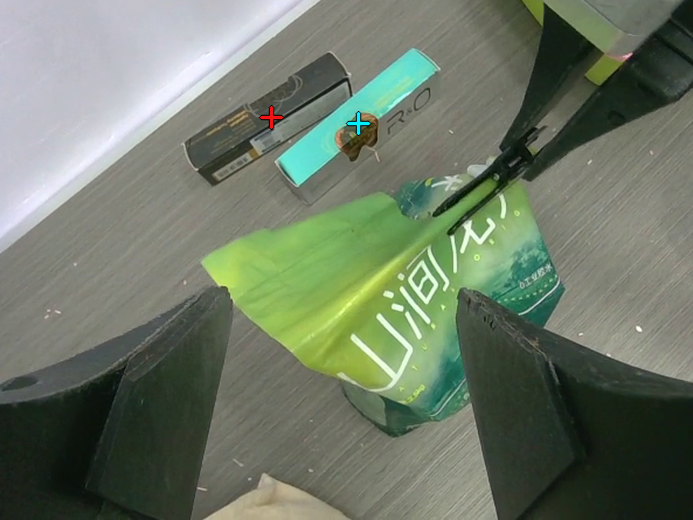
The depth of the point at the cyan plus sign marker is 0.452m.
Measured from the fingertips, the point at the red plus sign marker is 0.365m away.
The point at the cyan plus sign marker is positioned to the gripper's right.
